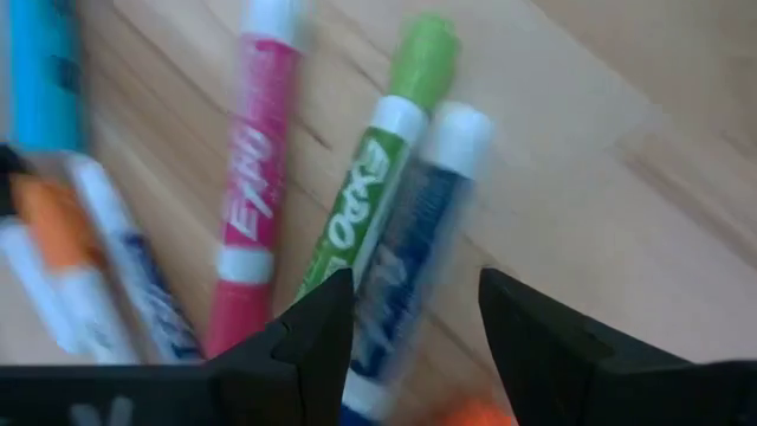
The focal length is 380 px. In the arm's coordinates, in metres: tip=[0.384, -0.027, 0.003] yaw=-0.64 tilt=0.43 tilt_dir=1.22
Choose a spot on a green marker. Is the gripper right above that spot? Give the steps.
Green marker: pixel (373, 178)
Where the gripper would land: (416, 280)
Gap right in the image ≈ -0.012 m
Gap up in the image ≈ 0.028 m
Image right, in the arm's axes = (cos(yaw), sin(yaw)) = (cos(-0.64), sin(-0.64)) = (0.802, -0.597)
Image up, in the arm's axes = (-sin(yaw), cos(yaw)) = (0.597, 0.802)
Move = gap right × image right + gap up × image up = -0.012 × (0.802, -0.597) + 0.028 × (0.597, 0.802) = (0.007, 0.030) m
Goal = tip + move = (0.384, -0.027) + (0.007, 0.030) = (0.391, 0.003) m
Distance to move = √(0.007² + 0.030²) = 0.031 m
Lined up (within 0.02 m)? 0.031 ≥ 0.02, so no
